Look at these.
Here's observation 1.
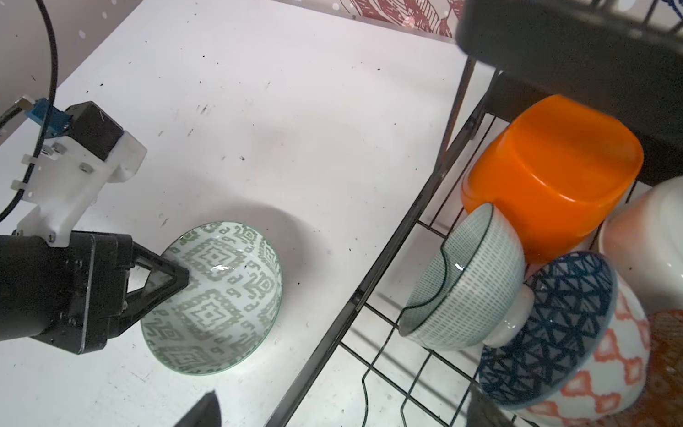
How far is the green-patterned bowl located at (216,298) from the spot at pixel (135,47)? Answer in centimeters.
41.4
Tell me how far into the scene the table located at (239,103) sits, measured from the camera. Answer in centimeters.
41.4
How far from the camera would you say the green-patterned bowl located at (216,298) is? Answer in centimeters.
28.8
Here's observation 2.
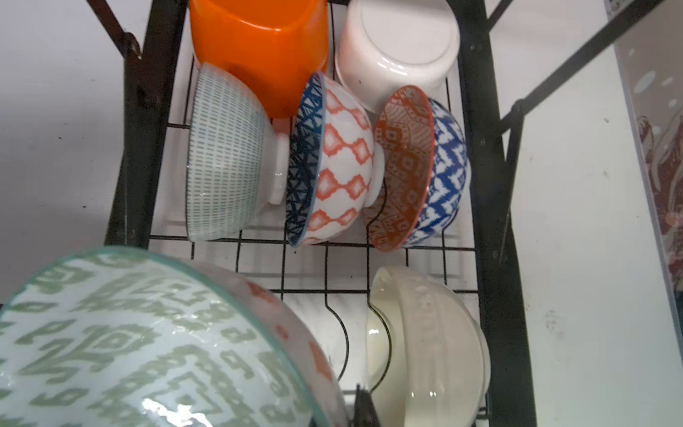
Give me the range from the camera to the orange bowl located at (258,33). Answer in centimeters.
21.0
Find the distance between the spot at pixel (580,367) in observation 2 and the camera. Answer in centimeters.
29.3
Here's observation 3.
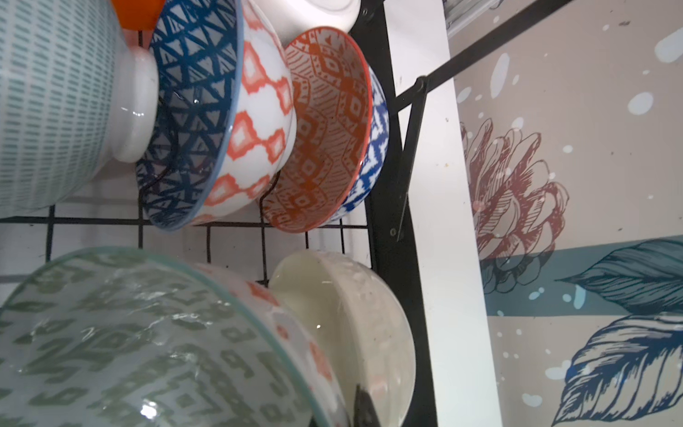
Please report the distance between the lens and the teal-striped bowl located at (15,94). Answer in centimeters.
8.8
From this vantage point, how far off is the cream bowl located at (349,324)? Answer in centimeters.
13.1
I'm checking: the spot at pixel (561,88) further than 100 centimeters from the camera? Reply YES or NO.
NO.
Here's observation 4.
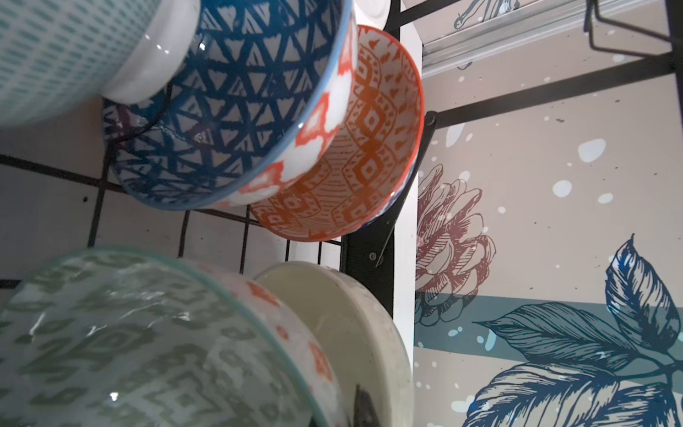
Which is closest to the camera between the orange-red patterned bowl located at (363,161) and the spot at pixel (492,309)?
orange-red patterned bowl located at (363,161)
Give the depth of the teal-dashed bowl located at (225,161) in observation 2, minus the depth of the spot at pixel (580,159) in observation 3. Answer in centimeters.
-24.7
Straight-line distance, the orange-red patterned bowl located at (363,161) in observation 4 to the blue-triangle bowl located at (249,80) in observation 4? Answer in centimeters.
6.9
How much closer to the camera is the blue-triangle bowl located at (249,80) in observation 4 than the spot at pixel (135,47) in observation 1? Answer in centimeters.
32.4
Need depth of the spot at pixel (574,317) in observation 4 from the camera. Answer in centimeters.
40.5
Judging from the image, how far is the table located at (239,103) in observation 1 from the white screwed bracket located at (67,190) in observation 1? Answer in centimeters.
25.3
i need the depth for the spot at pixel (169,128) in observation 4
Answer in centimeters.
15.1
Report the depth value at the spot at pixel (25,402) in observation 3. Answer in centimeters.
9.5
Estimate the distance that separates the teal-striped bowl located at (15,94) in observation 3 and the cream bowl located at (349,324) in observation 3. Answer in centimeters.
12.7
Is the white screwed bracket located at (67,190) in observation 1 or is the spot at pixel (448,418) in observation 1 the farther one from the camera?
spot at pixel (448,418) in observation 1
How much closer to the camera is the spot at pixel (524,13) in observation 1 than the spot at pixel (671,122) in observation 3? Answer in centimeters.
27.2
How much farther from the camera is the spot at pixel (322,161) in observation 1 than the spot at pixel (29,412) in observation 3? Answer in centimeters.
26.7
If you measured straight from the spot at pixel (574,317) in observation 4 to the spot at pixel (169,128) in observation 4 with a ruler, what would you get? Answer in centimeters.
49.9
